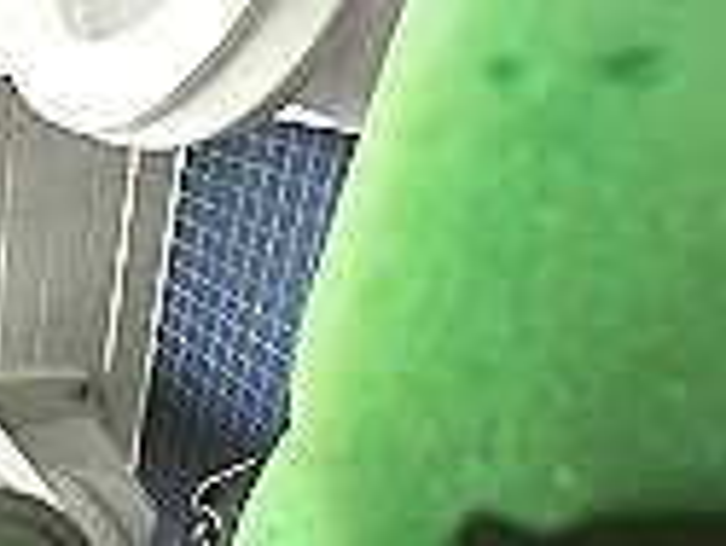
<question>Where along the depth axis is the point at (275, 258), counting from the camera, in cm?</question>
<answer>92.6 cm</answer>
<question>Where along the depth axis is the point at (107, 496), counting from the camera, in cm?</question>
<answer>85.2 cm</answer>
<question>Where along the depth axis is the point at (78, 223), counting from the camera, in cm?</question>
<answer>97.2 cm</answer>
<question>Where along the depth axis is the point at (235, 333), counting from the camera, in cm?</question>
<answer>100.4 cm</answer>
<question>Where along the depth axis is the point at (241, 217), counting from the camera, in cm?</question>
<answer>97.9 cm</answer>
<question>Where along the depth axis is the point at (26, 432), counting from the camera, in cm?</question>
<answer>99.6 cm</answer>
